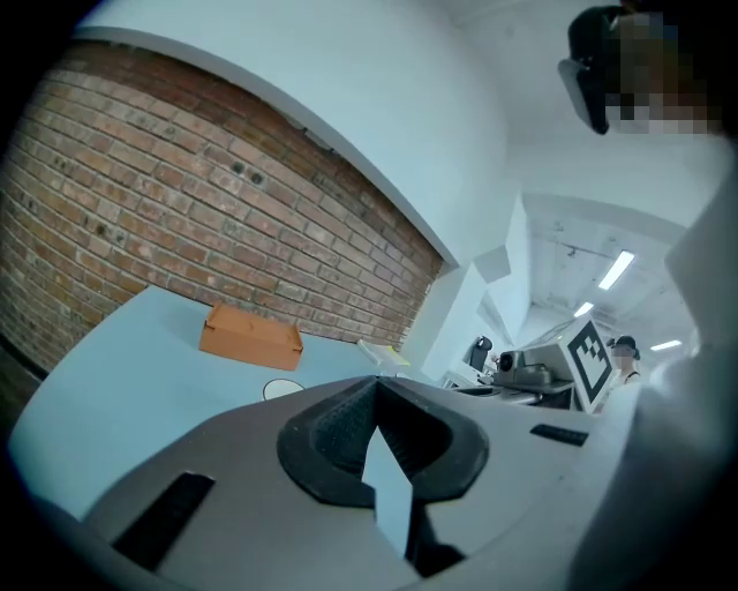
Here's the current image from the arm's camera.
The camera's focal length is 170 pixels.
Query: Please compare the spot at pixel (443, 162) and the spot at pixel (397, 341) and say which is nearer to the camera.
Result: The spot at pixel (443, 162).
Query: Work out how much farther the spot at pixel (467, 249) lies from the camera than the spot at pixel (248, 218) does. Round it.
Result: 51 cm.
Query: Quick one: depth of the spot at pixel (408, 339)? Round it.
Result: 107 cm.
